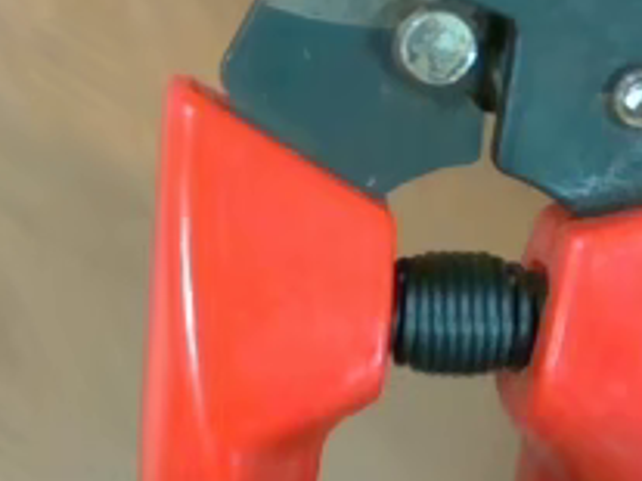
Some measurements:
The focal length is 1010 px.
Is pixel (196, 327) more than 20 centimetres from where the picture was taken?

no

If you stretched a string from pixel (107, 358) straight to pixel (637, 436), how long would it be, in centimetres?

16

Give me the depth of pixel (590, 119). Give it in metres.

0.08

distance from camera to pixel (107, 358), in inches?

9

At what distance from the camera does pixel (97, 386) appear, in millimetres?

229

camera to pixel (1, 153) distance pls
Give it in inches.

9

